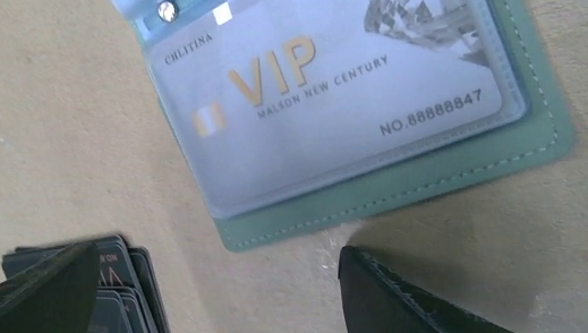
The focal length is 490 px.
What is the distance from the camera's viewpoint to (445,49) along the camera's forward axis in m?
0.117

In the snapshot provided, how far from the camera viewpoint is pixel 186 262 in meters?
0.181

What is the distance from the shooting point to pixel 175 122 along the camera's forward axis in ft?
0.493

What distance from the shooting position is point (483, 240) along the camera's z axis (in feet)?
0.449

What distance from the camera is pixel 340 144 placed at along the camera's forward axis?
13.5 centimetres

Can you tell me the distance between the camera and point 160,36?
0.148 metres

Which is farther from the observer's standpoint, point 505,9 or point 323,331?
point 323,331

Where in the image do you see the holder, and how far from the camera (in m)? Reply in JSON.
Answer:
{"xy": [437, 167], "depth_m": 0.135}

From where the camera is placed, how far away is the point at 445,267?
14.3 cm

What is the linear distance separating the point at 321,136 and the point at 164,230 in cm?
7.9

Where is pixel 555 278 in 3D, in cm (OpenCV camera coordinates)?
(6.8, 2.9, 13.2)

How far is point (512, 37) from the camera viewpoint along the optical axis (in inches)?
4.63

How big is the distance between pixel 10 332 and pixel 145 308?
0.108 m

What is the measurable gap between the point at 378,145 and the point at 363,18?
0.033 metres

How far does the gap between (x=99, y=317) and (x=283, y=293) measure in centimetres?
8.4

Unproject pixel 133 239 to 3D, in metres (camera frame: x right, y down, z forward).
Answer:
(-0.065, 0.029, 0.189)

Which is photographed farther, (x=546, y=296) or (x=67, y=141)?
(x=67, y=141)
